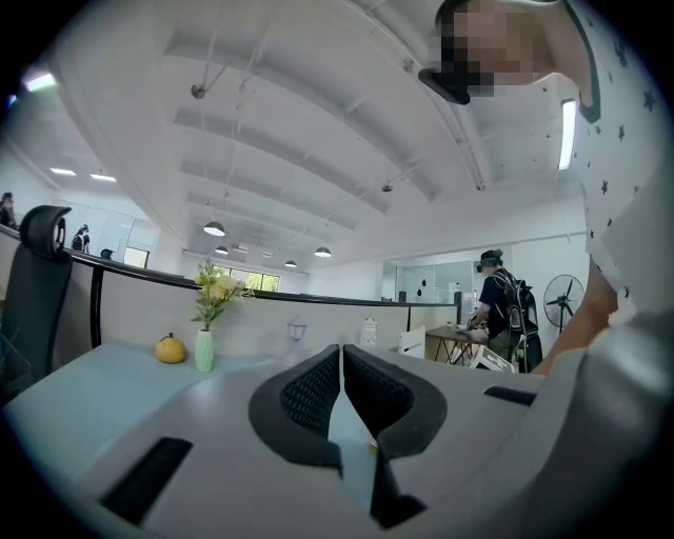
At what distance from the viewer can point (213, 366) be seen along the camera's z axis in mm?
371

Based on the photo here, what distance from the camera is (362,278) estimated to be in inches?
201.42

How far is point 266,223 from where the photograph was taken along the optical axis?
15.544 ft

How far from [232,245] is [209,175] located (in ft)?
8.399

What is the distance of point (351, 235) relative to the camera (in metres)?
5.707

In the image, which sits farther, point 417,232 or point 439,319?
point 417,232

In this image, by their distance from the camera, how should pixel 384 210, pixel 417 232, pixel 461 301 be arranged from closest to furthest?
pixel 461 301, pixel 417 232, pixel 384 210

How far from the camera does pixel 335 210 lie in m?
4.427

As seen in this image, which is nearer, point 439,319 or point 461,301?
point 439,319

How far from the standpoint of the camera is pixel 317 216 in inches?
180.76

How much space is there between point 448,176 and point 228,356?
4.071 meters

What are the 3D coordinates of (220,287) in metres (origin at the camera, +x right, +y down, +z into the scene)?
(-0.342, 0.050, 0.401)

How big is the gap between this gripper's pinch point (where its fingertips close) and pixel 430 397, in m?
0.068

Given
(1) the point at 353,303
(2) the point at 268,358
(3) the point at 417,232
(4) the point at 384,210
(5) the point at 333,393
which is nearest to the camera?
(5) the point at 333,393

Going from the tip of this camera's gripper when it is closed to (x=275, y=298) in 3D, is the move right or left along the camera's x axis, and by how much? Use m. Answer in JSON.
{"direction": "left", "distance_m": 0.260}

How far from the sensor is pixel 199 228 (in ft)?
13.839

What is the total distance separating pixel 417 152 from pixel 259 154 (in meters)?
2.999

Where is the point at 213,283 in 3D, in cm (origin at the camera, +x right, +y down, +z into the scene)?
(-36.0, 3.7, 38.9)

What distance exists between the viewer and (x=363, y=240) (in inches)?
205.20

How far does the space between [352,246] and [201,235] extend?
521.2cm

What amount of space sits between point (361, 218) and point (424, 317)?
13.541 ft

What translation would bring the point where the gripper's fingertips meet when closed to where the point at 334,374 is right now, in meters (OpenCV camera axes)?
(-0.011, 0.014, -0.016)

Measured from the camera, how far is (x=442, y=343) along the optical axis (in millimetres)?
1391

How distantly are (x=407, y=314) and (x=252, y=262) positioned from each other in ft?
16.607

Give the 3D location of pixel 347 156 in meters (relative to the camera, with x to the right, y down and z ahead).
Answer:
(0.167, -2.220, 2.688)

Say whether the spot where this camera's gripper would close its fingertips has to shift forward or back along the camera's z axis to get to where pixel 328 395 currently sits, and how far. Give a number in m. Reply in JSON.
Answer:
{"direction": "back", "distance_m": 0.026}

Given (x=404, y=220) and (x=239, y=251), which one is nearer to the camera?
(x=404, y=220)
